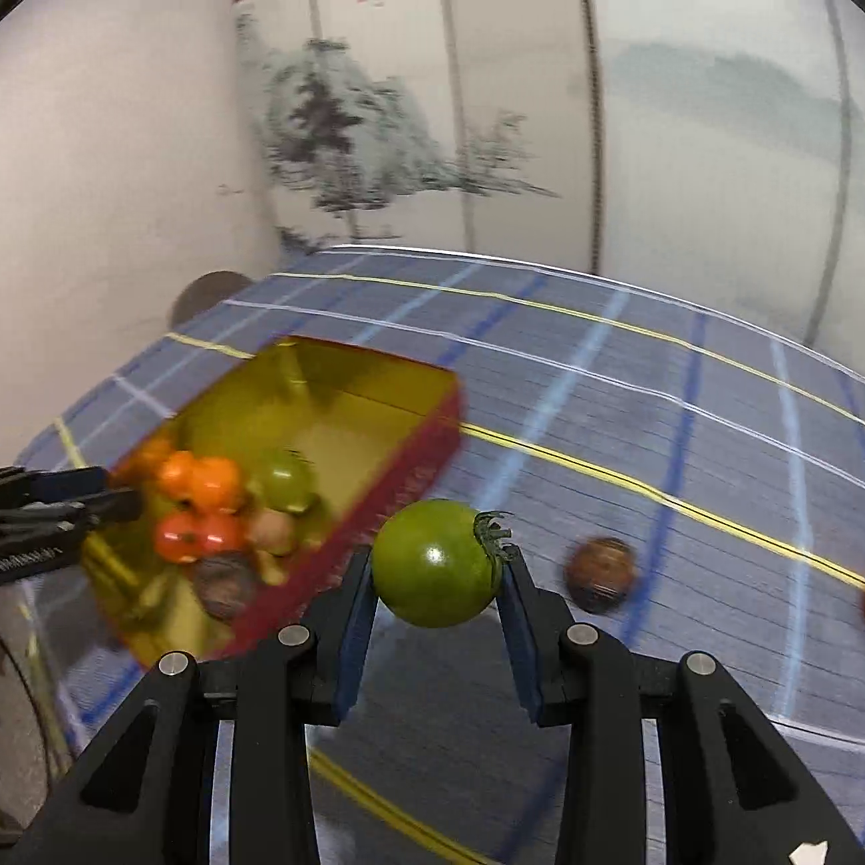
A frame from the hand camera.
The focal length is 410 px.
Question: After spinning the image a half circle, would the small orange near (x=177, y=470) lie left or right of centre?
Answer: Right.

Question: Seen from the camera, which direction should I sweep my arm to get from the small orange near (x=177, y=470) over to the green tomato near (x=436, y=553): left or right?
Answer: Right.

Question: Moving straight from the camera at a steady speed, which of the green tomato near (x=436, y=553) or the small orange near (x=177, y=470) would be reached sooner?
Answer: The green tomato.

